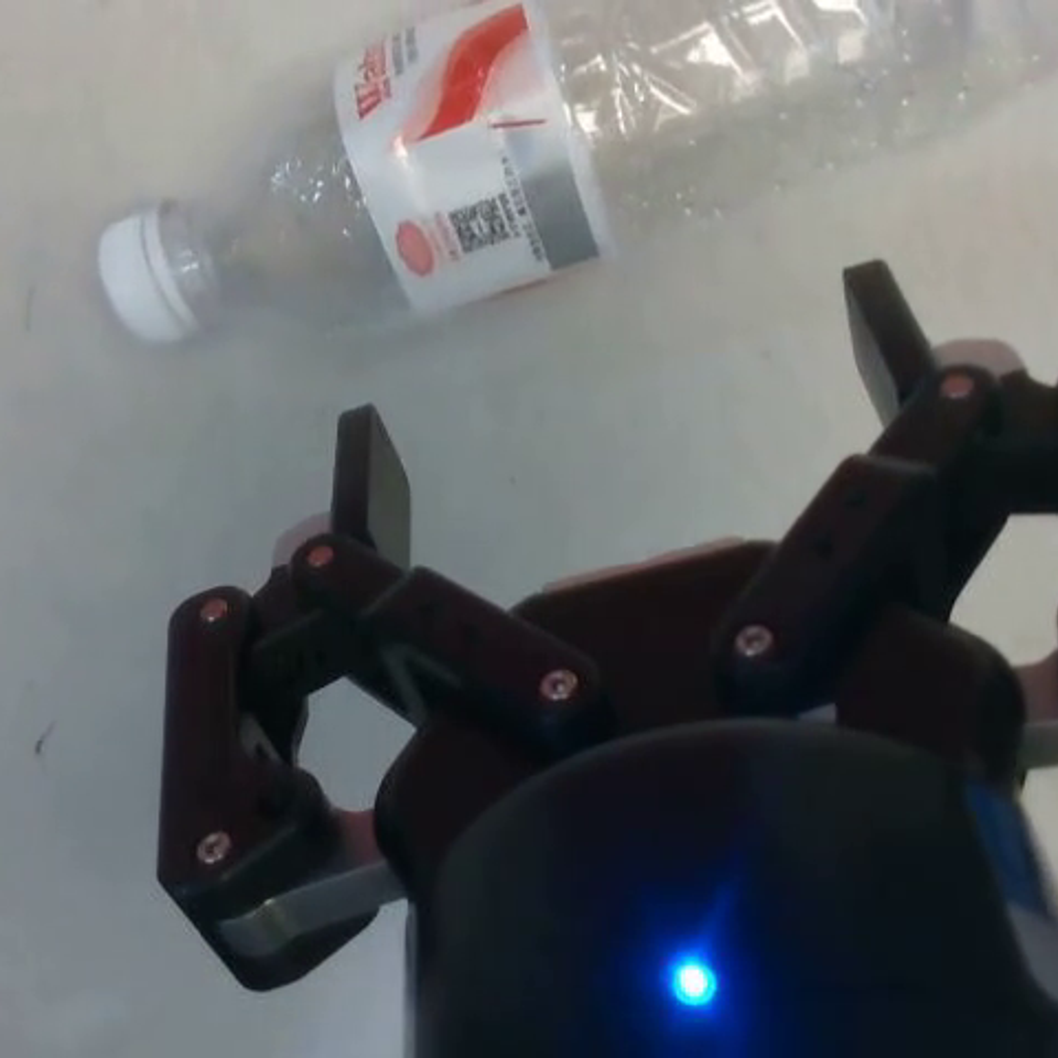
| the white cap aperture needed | 1.7 centimeters. |
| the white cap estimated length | 3.0 centimeters. |
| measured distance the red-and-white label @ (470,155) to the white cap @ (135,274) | 9.0 centimeters. |
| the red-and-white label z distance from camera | 29.2 centimeters. |
